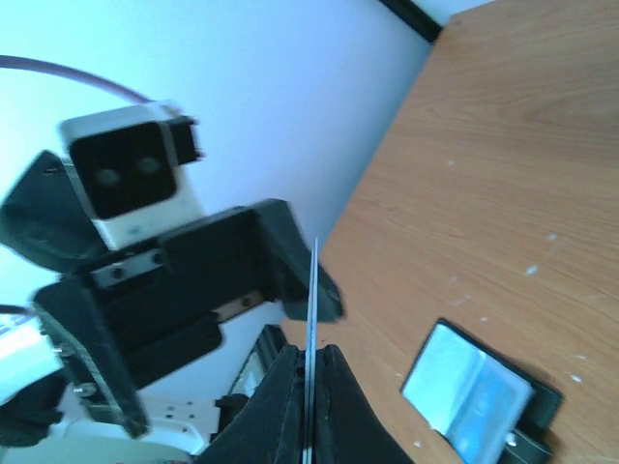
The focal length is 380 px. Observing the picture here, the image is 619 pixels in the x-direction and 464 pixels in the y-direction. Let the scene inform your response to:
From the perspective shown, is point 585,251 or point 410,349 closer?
point 585,251

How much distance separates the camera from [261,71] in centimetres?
71.6

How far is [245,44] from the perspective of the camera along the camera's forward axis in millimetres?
695

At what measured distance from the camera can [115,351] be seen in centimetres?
13.7

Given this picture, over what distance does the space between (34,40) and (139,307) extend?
644 mm

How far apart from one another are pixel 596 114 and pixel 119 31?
27.44 inches

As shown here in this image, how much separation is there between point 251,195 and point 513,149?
0.487 meters

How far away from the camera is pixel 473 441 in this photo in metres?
0.350

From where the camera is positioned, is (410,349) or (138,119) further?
(410,349)

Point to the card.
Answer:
(311, 309)

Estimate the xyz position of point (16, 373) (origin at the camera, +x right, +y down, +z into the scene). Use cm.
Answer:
(-27.4, 13.4, 35.0)

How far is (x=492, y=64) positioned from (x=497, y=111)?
0.098 metres

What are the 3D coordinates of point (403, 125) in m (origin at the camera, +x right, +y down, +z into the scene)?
(0.177, -0.196, 0.706)

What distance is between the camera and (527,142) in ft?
1.471

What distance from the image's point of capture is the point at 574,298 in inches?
13.29

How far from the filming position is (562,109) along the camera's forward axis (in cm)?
42.5

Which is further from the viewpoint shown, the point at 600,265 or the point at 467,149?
the point at 467,149

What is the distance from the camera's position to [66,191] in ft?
0.762
